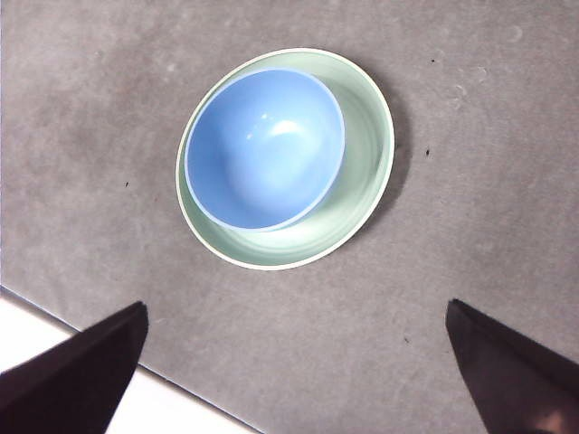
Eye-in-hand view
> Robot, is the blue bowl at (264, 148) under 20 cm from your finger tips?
no
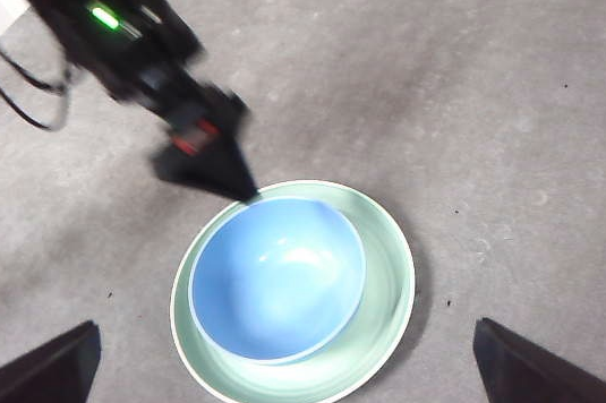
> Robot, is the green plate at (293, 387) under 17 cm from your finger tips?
no
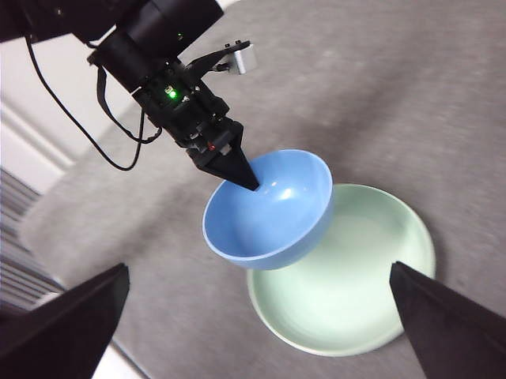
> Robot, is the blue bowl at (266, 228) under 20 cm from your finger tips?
no
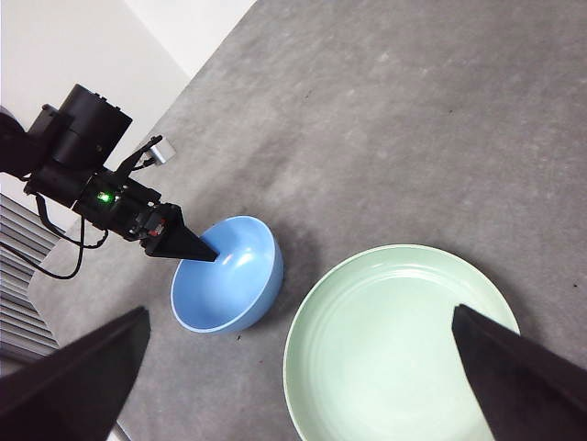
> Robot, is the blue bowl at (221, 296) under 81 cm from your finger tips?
yes
